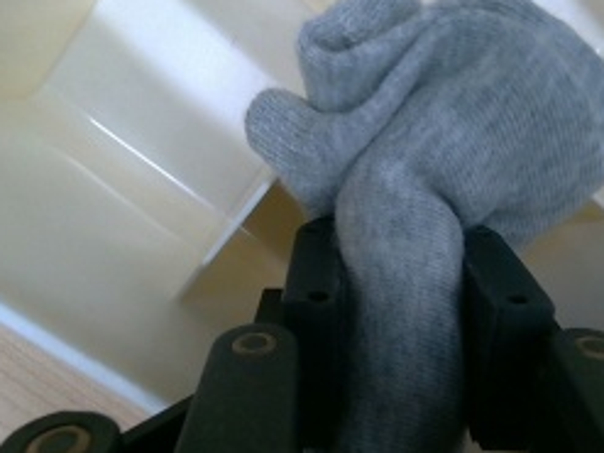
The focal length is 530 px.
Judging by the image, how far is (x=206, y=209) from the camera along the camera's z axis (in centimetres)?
14.5

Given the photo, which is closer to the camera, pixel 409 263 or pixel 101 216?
pixel 409 263

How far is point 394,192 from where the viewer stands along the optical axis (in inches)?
3.26

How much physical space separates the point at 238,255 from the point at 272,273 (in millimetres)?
11

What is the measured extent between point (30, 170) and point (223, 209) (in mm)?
49

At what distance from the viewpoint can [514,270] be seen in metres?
0.08

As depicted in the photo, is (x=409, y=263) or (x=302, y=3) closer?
(x=409, y=263)

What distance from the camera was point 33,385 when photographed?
0.16 meters

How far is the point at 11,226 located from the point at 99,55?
0.214 feet

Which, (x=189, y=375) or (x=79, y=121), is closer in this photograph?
(x=189, y=375)

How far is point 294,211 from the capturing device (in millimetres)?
146

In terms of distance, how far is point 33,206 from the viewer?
9.7 cm

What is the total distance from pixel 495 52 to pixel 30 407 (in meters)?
0.16

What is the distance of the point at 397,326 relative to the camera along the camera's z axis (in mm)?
76

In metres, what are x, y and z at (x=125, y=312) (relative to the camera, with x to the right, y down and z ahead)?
(-0.028, 0.014, 0.088)

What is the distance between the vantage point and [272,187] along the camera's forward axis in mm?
143

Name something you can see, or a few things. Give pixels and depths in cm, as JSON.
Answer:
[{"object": "bunched grey knit sock", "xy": [443, 160], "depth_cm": 8.3}, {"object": "cream divided box", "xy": [15, 135], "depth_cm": 11.6}]

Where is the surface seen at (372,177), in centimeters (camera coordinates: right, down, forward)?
(1.2, -0.8, 8.5)
